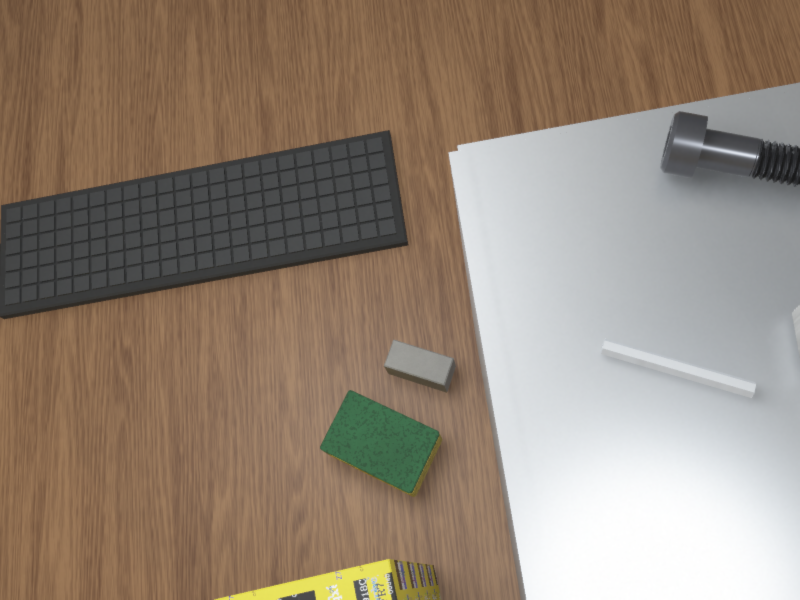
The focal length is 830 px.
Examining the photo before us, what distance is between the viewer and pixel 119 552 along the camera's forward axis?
2.559ft

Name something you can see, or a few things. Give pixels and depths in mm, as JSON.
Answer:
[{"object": "block", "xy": [420, 365], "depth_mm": 765}]

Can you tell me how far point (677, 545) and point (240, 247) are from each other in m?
0.582

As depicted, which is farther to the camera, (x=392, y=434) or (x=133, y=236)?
(x=133, y=236)

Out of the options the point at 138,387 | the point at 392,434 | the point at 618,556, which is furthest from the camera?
the point at 138,387

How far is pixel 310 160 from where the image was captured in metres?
0.868

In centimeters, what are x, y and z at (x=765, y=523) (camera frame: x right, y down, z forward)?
(16.2, 9.9, 36.5)

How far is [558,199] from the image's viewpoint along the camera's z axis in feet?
1.399

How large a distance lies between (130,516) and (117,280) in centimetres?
23.8

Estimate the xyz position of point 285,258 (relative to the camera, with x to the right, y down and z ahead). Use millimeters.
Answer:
(-116, -42, 839)

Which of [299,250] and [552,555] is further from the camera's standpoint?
[299,250]

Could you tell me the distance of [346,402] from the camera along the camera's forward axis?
0.759m

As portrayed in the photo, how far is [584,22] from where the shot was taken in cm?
89.8

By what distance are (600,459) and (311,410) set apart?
1.493ft

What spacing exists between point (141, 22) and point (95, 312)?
0.359 meters

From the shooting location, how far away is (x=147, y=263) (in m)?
0.857

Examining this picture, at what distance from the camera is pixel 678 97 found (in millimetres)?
856

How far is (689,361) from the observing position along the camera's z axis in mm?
392
